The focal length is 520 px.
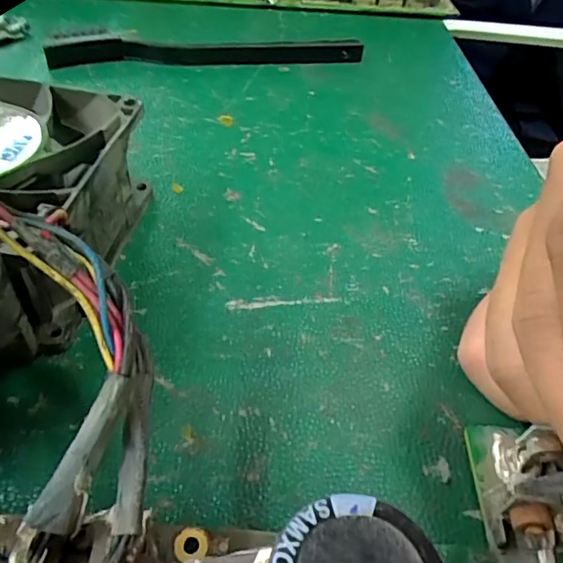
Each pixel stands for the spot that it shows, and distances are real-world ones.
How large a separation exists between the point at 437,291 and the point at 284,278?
0.174 feet

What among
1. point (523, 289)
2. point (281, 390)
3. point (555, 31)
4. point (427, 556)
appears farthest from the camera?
point (555, 31)

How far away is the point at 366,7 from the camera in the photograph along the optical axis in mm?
350

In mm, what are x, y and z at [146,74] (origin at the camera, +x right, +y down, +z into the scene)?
(-69, -105, 266)

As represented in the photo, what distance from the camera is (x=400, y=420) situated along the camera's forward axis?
14.5 cm

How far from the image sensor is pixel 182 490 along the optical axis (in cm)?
12.6

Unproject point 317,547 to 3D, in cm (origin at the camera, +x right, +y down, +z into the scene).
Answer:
(0.6, 4.3, 8.5)

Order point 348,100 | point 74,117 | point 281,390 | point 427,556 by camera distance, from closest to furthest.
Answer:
point 427,556, point 281,390, point 74,117, point 348,100

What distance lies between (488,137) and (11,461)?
238mm

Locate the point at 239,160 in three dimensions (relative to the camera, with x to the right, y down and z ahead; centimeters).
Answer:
(-1.8, -5.2, 22.3)

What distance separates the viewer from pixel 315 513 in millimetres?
89

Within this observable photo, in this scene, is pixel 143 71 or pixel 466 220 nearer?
pixel 466 220

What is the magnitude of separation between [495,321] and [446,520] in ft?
0.167

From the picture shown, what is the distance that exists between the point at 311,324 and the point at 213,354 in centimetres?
3.3

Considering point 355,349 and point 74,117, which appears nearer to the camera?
point 355,349

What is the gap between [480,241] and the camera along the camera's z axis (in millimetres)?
200

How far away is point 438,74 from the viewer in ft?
0.973

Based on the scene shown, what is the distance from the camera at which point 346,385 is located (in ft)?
0.497

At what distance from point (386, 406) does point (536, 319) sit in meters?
0.050

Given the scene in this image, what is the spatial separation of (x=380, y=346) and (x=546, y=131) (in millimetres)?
949

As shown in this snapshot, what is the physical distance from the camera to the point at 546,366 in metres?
0.112

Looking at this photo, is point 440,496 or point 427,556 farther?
point 440,496

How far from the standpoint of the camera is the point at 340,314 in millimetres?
170
